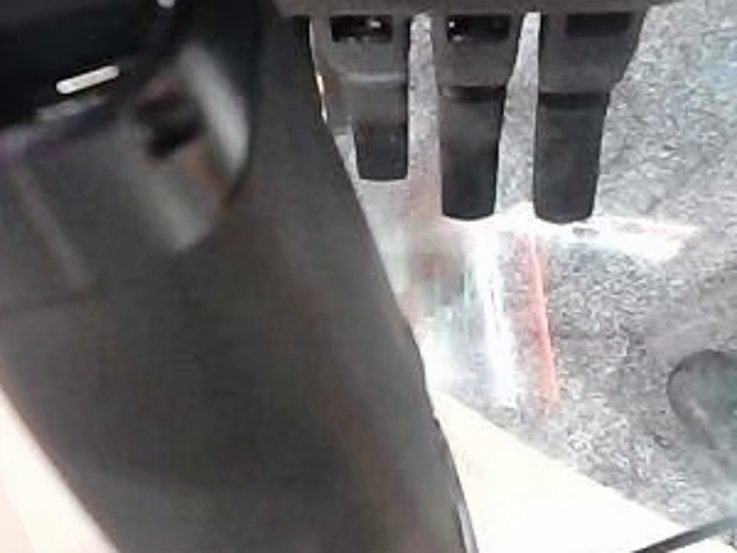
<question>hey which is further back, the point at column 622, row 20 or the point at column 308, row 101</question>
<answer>The point at column 622, row 20</answer>
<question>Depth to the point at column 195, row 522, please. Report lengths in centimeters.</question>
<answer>8.3 centimeters</answer>
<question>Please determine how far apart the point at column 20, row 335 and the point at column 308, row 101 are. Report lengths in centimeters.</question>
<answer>3.4 centimeters</answer>
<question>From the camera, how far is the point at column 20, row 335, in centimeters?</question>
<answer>6.7 centimeters</answer>
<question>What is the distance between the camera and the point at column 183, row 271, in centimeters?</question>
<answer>6.5 centimeters</answer>
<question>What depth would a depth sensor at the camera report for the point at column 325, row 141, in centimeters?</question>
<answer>7.7 centimeters</answer>
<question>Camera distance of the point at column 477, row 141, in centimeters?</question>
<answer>12.6 centimeters</answer>
